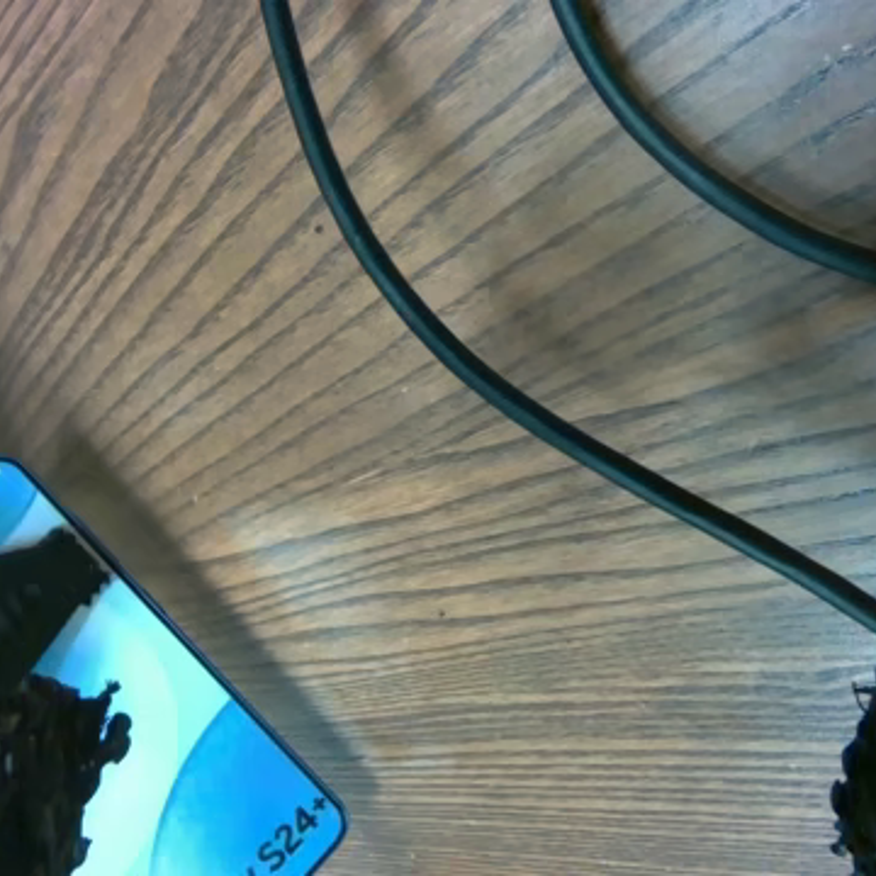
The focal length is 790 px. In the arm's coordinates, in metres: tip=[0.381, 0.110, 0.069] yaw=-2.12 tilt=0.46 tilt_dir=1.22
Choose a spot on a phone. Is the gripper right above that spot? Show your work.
Phone: pixel (210, 804)
Going straight down, the gripper lands at: (659, 431)
Gap right in the image ≈ -0.106 m
Gap up in the image ≈ -0.130 m
Image right, in the arm's axes = (cos(yaw), sin(yaw)) = (cos(-2.12), sin(-2.12)) = (-0.522, -0.853)
Image up, in the arm's axes = (-sin(yaw), cos(yaw)) = (0.853, -0.522)
Move = gap right × image right + gap up × image up = -0.106 × (-0.522, -0.853) + (-0.130) × (0.853, -0.522) = (-0.056, 0.158) m
Goal = tip + move = (0.381, 0.110) + (-0.056, 0.158) = (0.325, 0.268) m
Length of the move = √((-0.056)² + 0.158²) = 0.168 m
Lined up (within 0.02 m)? 0.168 ≥ 0.02, so no
